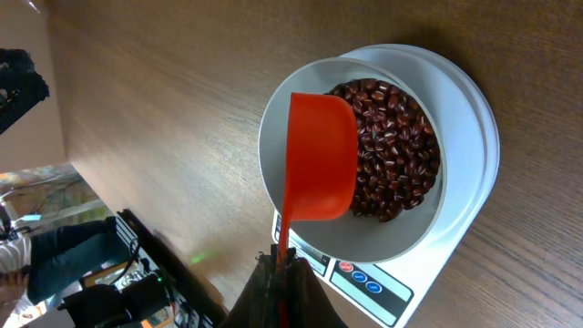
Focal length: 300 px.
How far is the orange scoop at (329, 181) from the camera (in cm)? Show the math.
Actual span ≈ 2.7 cm
Edge pixels: (285, 178), (354, 184)
Apparent span = sqrt((354 - 285)^2 + (184 - 178)^2) = 69 px
Distance from the camera = focal length * actual span / apparent span = 300 * 2.7 / 69 = 11.7 cm
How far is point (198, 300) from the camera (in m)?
0.493
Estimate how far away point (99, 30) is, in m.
0.511
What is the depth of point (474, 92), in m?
0.172
